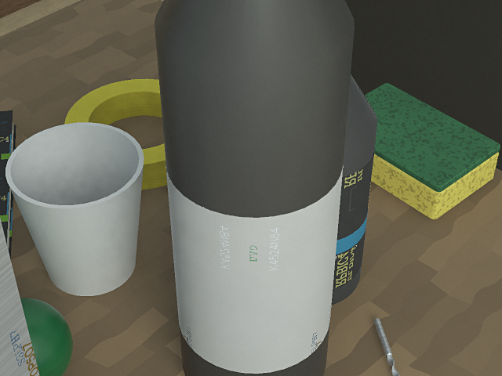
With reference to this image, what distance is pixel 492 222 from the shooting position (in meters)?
0.636

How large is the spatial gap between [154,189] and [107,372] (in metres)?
0.168

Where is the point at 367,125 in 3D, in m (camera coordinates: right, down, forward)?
(0.066, -0.035, 0.503)

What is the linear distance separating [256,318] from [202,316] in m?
0.031

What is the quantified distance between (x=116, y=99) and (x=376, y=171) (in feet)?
0.712

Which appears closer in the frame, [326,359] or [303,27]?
[303,27]

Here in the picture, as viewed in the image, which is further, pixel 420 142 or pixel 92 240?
pixel 420 142

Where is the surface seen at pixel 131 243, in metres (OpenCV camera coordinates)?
(-0.077, 0.035, 0.573)

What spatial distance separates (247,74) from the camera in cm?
36.1

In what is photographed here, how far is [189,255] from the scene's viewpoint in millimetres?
448

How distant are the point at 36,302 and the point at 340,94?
8.91 inches

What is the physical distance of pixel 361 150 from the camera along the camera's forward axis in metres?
0.502

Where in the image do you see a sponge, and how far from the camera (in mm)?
(427,153), 644 mm

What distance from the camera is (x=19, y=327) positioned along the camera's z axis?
1.279 feet

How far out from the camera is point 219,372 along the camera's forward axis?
0.493 metres

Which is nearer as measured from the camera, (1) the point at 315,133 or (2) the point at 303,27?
(2) the point at 303,27

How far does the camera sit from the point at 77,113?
696 mm

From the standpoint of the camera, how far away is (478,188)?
661mm
